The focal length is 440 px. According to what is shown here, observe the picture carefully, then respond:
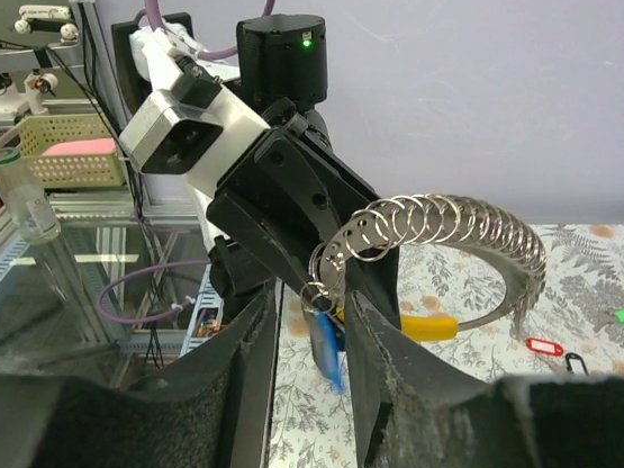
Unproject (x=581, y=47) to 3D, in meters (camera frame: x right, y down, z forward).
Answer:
(0.431, -0.297, 0.702)

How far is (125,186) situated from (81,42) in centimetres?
31.7

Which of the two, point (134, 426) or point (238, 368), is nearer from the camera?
point (134, 426)

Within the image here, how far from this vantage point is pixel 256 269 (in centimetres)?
55.2

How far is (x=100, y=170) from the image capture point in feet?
2.990

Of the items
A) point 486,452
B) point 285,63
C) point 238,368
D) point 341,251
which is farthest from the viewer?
point 285,63

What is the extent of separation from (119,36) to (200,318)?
38.3cm

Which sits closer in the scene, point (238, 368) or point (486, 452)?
point (486, 452)

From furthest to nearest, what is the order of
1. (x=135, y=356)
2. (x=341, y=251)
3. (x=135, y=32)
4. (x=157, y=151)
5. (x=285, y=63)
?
1. (x=135, y=356)
2. (x=135, y=32)
3. (x=285, y=63)
4. (x=157, y=151)
5. (x=341, y=251)

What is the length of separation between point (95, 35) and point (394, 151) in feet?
1.737

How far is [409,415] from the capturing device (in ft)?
0.173

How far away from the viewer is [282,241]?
9.95 inches

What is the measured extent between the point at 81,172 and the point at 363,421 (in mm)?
972

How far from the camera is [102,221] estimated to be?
0.859 metres

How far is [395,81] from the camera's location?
742 millimetres

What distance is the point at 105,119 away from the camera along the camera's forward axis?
759 mm

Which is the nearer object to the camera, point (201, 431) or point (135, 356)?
point (201, 431)

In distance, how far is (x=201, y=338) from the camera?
618 millimetres

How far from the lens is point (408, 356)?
9.0 centimetres

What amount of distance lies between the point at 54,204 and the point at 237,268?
57.7 cm

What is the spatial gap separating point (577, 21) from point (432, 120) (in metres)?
0.256

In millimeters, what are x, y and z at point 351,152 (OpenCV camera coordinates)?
(73, -151, 821)

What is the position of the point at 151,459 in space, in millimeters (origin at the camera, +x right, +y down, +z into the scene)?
(-17, 24, 47)
